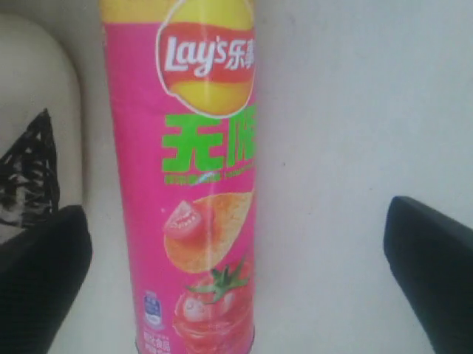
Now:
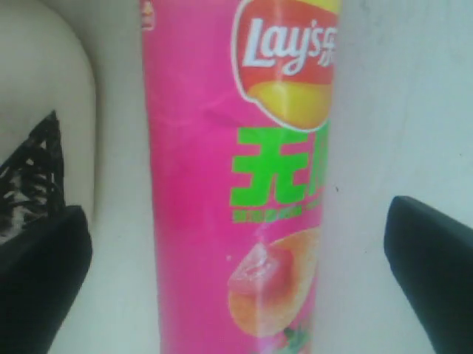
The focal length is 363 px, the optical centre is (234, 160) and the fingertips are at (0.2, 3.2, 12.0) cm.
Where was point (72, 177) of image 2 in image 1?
[63, 163]
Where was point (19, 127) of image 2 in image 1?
[18, 121]
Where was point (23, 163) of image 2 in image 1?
[23, 151]
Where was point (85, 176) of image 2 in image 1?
[74, 163]
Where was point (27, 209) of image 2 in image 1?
[28, 189]
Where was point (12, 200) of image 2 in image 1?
[16, 182]
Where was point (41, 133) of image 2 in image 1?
[36, 127]
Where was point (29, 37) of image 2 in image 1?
[21, 48]
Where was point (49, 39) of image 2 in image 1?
[37, 49]
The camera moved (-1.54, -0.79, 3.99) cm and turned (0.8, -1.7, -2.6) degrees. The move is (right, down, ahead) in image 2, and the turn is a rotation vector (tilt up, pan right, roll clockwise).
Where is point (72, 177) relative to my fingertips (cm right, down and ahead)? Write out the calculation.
Match in image 1: (63, 163)
Lens distortion: small
Corrected for the turn = (63, 163) rotated by (-0.8, 1.7, 2.6) degrees = (76, 161)
Shift in y = 161 − 177 = -16 px
Pixels from centre = 161 − 160 = 1 px
Depth = (focal length × move down − pixels from centre × move ahead) / shift = (363 × (-0.79) − 1 × 3.99) / (-16) = (-286.77 − 3.99) / (-16) = -290.76 / (-16) = 18.2 cm
Right of the camera = (x − centre x) × depth / focal length = (72 − 234) × 18.2 / 363 = -8.1 cm
Down from the camera = (y − centre y) × depth / focal length = (177 − 160) × 18.2 / 363 = 0.9 cm
Offset = (right, down, depth) − fingertips = (-8.1, 0.9, 18.2) − (0.2, 3.2, 12.0) = (-8.3, -2.3, 6.2) cm
Is that point where the fingertips would close? no
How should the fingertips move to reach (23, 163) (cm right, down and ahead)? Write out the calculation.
Match in image 1: (23, 151)
Lens distortion: small
Corrected for the turn = (23, 151) rotated by (-0.8, 1.7, 2.6) degrees = (38, 147)
Shift in y = 147 − 163 = -16 px
Pixels from centre = 147 − 160 = -13 px
Depth = (focal length × move down − pixels from centre × move ahead) / shift = (363 × (-0.79) − (-13) × 3.99) / (-16) = (-286.77 − (-51.87)) / (-16) = -234.9 / (-16) = 14.7 cm
Right of the camera = (x − centre x) × depth / focal length = (23 − 234) × 14.7 / 363 = -8.5 cm
Down from the camera = (y − centre y) × depth / focal length = (163 − 160) × 14.7 / 363 = 0.1 cm
Offset = (right, down, depth) − fingertips = (-8.5, 0.1, 14.7) − (0.2, 3.2, 12.0) = (-8.7, -3.1, 2.7) cm
Is that point where the fingertips would close? no
